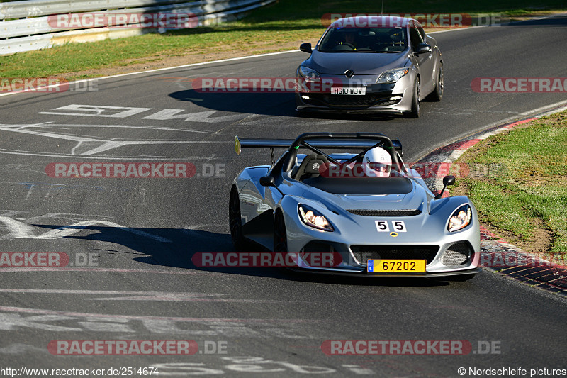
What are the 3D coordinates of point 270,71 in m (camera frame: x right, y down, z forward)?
(-0.32, -2.83, 43.09)

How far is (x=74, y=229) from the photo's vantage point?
20328mm

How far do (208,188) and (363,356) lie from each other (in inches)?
506

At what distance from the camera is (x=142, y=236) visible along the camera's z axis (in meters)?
19.9

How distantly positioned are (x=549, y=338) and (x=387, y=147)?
20.0 feet

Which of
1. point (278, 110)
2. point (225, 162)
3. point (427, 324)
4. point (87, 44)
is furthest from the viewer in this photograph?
point (87, 44)

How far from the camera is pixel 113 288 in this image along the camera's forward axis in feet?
51.2

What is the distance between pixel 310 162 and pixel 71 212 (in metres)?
4.55

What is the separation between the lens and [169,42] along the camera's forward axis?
53.9 metres

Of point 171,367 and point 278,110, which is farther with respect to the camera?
point 278,110

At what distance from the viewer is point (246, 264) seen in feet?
58.3

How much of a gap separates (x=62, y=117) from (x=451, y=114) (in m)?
7.61

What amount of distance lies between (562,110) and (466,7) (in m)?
37.2

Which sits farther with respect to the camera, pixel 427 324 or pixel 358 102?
pixel 358 102

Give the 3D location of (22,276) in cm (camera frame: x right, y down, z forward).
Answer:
(-238, 80, 1622)

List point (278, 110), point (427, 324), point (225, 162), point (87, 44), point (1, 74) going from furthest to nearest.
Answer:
point (87, 44) → point (1, 74) → point (278, 110) → point (225, 162) → point (427, 324)

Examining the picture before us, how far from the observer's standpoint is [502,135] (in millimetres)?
31156

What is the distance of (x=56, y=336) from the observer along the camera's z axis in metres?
12.8

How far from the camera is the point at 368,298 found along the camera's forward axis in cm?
1541

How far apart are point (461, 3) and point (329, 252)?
197 ft

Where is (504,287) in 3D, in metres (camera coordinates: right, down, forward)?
(2.05, 0.92, 16.53)

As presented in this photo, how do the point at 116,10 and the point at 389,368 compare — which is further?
the point at 116,10

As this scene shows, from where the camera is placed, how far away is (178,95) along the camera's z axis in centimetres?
3884
